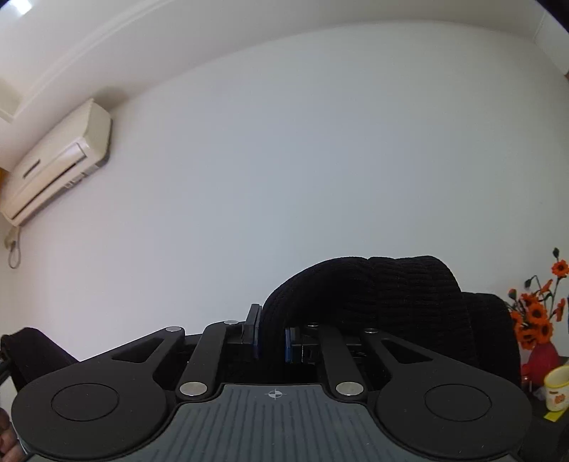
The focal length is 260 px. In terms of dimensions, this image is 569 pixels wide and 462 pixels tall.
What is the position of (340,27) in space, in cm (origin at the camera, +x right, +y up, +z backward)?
(23.3, 73.3, -63.6)

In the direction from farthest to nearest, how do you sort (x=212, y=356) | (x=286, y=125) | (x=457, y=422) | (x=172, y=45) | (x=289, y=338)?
(x=172, y=45), (x=286, y=125), (x=289, y=338), (x=212, y=356), (x=457, y=422)

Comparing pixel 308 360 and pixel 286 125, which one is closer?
pixel 308 360

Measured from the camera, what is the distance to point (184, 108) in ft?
2.103

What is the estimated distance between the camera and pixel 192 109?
0.631 metres

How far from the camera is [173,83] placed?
69.3cm

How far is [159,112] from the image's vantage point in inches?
26.11

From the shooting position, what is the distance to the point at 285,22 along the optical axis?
0.660 meters

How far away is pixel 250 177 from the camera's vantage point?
0.535m

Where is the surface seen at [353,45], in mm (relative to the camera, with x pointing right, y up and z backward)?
(247, 603, -599)

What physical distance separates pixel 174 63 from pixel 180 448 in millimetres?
1040

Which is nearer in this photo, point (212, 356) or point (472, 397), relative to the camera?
point (472, 397)

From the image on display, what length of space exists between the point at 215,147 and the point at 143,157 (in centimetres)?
21.6

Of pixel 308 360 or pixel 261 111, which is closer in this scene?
pixel 308 360

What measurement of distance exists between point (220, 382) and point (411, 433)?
4.9 centimetres

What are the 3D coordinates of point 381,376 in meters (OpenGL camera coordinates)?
(0.031, -0.036, -0.063)

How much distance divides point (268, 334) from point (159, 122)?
2.436ft

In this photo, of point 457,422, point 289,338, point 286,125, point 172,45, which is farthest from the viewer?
point 172,45

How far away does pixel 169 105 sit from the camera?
66.0cm

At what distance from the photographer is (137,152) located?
635mm

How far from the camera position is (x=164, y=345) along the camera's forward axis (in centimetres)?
7.5

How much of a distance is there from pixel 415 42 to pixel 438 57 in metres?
0.095
